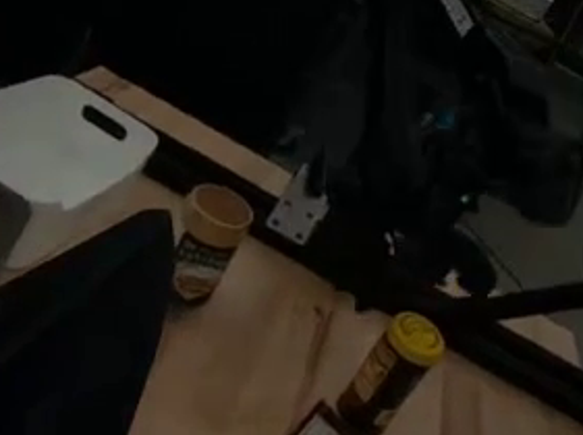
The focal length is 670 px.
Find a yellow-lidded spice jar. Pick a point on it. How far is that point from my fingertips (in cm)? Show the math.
Where the fingertips would meet: at (388, 244), depth ≈ 11.0 cm
Yellow-lidded spice jar: at (407, 351), depth ≈ 54.7 cm
Ahead = object depth − fingertip depth = 54.7 − 11.0 = 43.7 cm
Right of the fingertips ≈ 5.7 cm
Down from the fingertips ≈ 16.4 cm
Distance = √(ahead² + right² + down²) = √(43.7² + 5.7² + 16.4²) = 47.0 cm
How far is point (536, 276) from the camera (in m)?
3.032
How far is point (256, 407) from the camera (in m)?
0.560
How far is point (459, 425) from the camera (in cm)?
65.5
